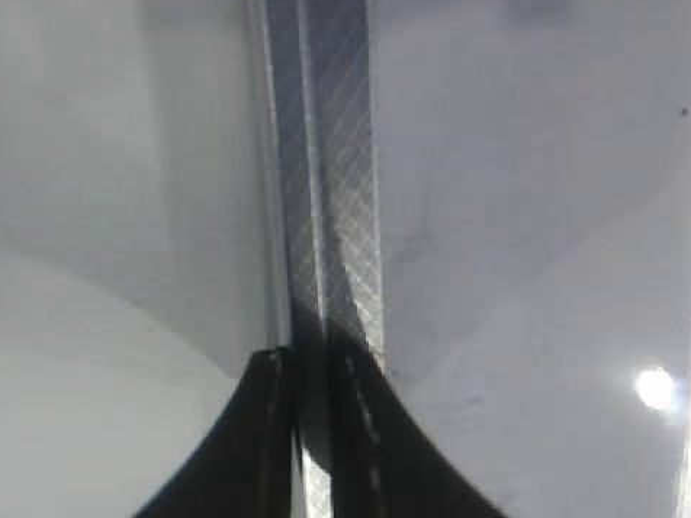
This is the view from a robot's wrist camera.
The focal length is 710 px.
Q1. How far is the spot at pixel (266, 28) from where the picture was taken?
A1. 3.9 inches.

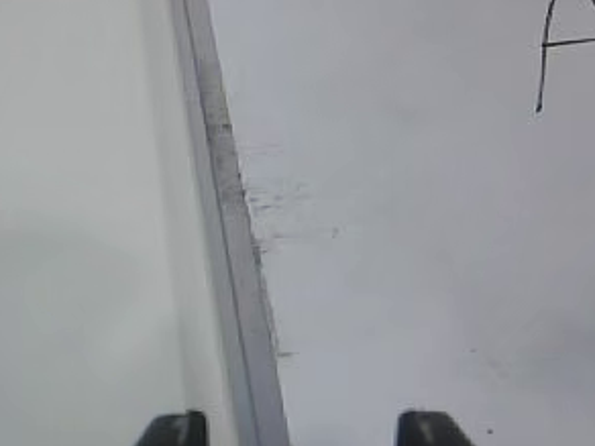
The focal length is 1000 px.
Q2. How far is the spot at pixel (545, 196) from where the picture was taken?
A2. 15.9 inches.

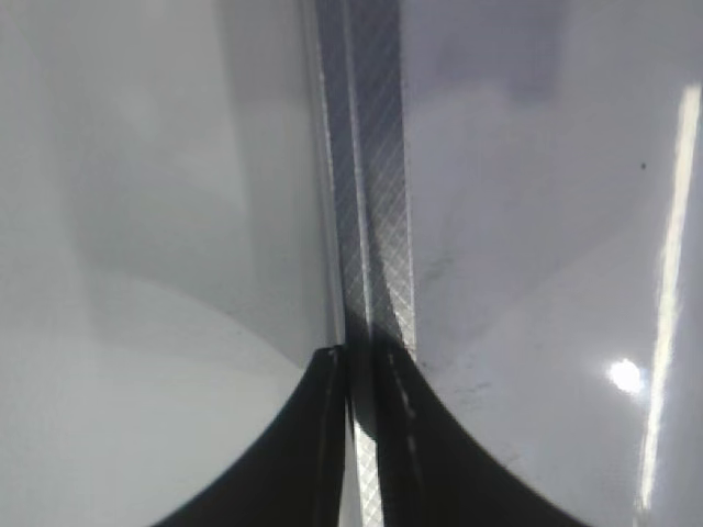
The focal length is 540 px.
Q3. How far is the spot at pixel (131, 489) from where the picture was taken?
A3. 5.0 inches.

